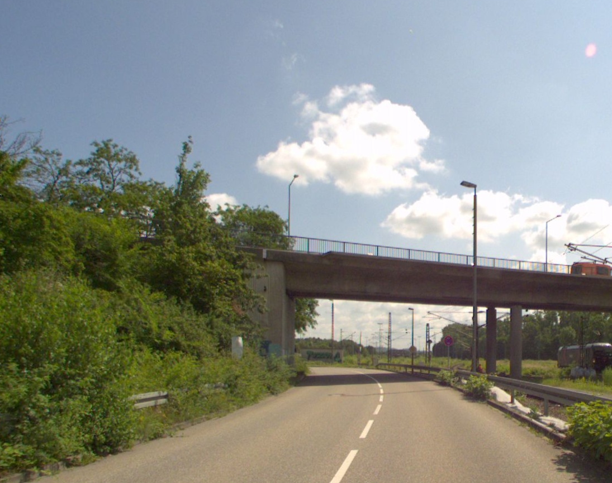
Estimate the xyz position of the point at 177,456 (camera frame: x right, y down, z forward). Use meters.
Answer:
(-2.06, 3.45, 9.06)

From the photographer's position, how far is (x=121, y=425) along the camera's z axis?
9992 mm

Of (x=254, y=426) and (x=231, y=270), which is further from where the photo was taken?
(x=231, y=270)

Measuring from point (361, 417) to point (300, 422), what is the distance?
167 centimetres

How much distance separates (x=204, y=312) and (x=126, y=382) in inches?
633

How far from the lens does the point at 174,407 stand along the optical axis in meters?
13.5

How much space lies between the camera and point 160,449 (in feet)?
32.8

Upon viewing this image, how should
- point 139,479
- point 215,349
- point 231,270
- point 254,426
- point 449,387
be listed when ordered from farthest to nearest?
point 231,270, point 449,387, point 215,349, point 254,426, point 139,479

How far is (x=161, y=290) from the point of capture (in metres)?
26.7

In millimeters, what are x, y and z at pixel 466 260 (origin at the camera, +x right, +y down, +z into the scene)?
(11571, 1106, 38273)

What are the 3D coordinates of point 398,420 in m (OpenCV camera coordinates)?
(2.18, 4.21, 12.56)

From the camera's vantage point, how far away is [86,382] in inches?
354

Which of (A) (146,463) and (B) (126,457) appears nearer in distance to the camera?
(A) (146,463)

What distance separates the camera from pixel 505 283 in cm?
4113

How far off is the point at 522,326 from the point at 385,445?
37.7m

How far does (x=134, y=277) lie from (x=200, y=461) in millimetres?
18799

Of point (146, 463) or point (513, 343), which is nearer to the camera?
point (146, 463)

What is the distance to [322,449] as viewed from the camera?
889cm

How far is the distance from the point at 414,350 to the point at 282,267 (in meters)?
21.2

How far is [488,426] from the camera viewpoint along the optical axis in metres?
10.6

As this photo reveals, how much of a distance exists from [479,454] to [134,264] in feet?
83.4

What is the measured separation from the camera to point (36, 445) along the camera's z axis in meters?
8.11

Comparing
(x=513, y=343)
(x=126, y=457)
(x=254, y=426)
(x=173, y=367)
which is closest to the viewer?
(x=126, y=457)
